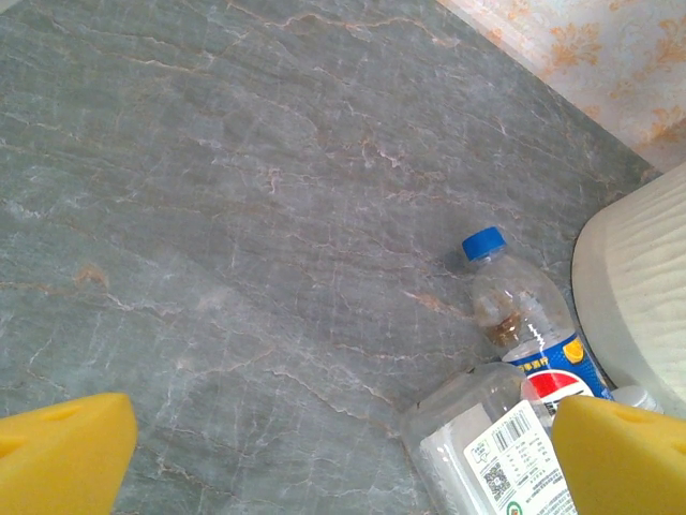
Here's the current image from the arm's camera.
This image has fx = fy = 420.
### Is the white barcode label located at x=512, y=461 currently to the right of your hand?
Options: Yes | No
Yes

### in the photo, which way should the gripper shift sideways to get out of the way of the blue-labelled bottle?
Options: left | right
left

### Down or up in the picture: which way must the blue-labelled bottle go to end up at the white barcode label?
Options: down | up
down

